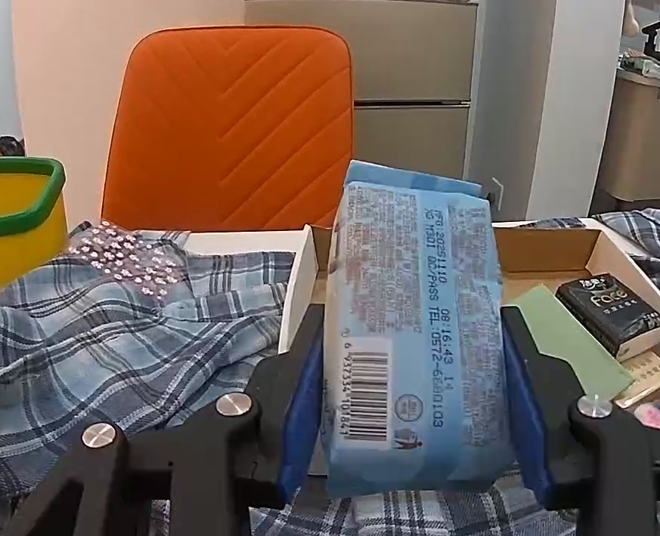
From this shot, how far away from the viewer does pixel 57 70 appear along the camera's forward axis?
1.309m

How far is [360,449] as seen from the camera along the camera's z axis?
8.9cm

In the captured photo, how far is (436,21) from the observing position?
89.1cm

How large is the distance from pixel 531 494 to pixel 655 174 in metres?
1.461

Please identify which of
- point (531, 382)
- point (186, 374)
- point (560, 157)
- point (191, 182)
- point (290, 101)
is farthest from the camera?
point (560, 157)

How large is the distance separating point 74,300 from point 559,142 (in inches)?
48.76

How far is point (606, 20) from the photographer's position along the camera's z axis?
958 mm

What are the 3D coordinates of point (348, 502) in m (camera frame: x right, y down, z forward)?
(0.005, 0.112, 0.202)

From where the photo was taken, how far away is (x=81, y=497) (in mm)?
61

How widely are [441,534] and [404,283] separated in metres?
0.138

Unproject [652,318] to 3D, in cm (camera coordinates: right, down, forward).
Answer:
(19.0, 3.8, 23.0)

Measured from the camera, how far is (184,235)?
421 millimetres

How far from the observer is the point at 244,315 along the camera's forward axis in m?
0.321

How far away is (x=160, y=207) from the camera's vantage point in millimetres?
635

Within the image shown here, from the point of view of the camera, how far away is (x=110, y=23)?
1.252 meters

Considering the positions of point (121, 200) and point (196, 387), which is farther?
point (121, 200)

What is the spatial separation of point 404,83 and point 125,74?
0.611m

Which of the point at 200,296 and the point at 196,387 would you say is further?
the point at 200,296

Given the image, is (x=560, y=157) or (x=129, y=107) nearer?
(x=129, y=107)

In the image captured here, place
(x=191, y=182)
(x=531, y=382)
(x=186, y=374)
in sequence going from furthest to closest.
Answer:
(x=191, y=182) → (x=186, y=374) → (x=531, y=382)

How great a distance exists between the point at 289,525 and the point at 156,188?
0.541m

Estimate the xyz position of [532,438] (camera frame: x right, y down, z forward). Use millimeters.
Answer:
(34, 32, 74)

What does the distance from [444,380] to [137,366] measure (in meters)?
0.207
